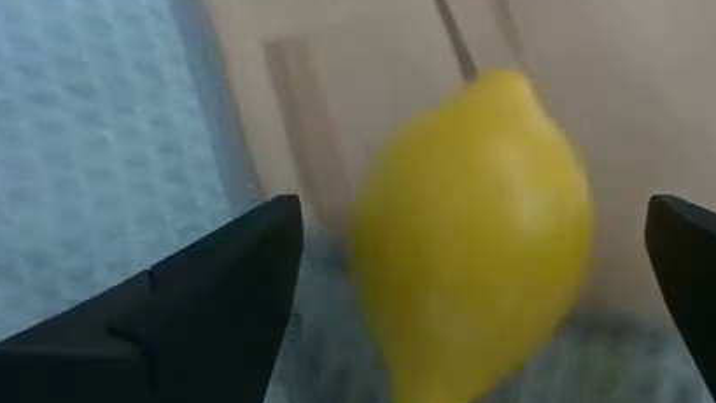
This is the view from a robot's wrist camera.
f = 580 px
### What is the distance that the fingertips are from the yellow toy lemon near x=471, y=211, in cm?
1.8

